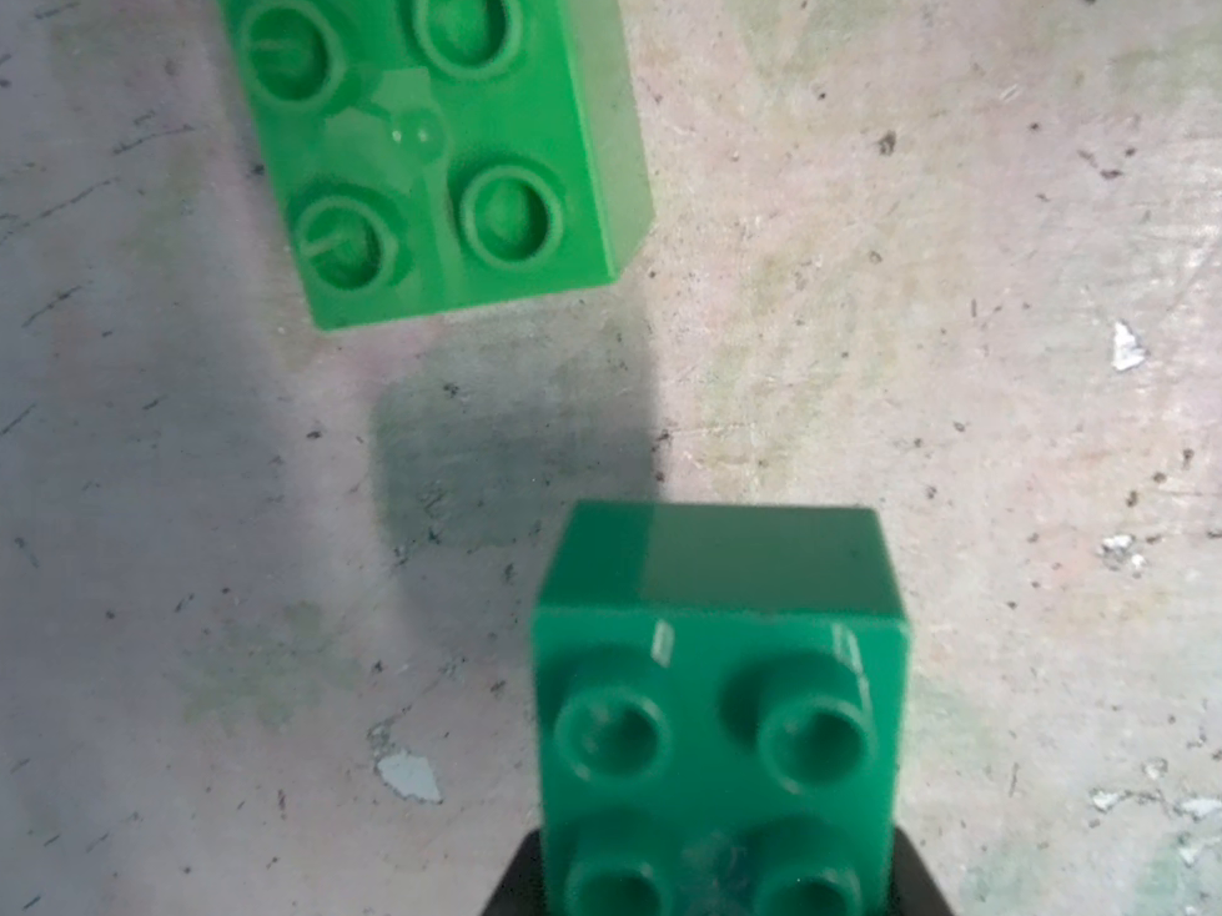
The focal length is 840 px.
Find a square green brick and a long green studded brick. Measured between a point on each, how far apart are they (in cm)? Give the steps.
Square green brick: at (436, 81), depth ≈ 7.4 cm
Long green studded brick: at (719, 623), depth ≈ 7.0 cm
Offset in the image plane ≈ 5.0 cm
Depth offset = 7.4 - 7.0 = 0.4 cm
Distance = sqrt(offset in the image plane^2 + depth offset^2) = sqrt(5.0^2 + 0.4^2) = 5.0 cm
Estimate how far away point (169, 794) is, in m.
0.150
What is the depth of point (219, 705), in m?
0.143
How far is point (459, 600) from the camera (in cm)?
13.5
